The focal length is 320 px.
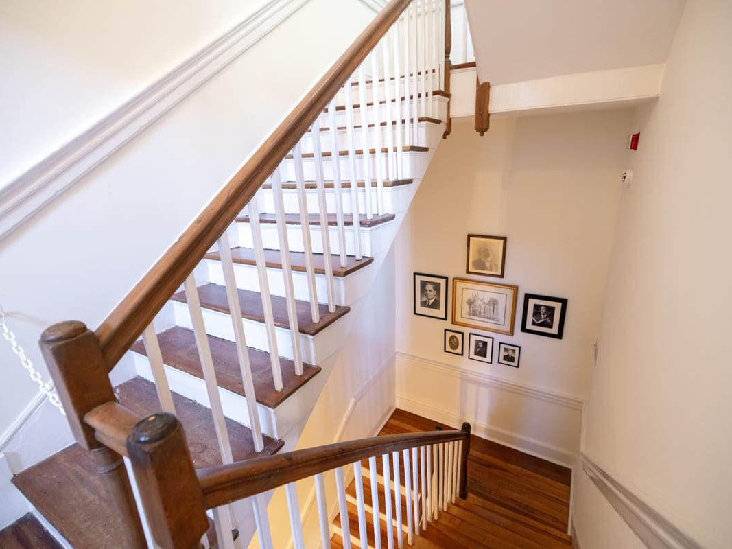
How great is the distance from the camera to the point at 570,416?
9.14 ft

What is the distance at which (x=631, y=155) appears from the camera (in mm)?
1919

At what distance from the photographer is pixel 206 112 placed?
176 cm

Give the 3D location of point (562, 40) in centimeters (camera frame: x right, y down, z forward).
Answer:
(86, -101, 136)

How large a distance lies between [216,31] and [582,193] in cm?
259

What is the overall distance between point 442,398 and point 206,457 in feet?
9.53

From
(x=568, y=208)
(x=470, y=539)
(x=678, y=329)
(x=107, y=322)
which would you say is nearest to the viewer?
(x=107, y=322)

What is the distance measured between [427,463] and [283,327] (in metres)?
1.24

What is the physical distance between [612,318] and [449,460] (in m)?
1.41

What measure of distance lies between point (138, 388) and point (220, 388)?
1.96ft

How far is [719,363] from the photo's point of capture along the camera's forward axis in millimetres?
706

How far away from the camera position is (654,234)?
1203mm

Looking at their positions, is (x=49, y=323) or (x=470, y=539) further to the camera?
(x=470, y=539)

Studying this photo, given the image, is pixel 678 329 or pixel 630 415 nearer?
pixel 678 329

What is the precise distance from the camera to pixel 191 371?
127cm

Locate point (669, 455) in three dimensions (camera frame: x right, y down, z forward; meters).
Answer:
(0.91, 0.54, 0.92)

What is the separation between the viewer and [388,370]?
358cm

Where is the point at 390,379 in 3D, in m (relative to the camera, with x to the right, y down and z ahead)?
(0.29, 1.20, 3.66)

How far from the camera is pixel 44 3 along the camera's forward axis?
1255 millimetres

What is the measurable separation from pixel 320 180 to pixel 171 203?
3.04ft

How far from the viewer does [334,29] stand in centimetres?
248

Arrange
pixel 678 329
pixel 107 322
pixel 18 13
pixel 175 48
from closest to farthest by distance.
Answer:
1. pixel 107 322
2. pixel 678 329
3. pixel 18 13
4. pixel 175 48
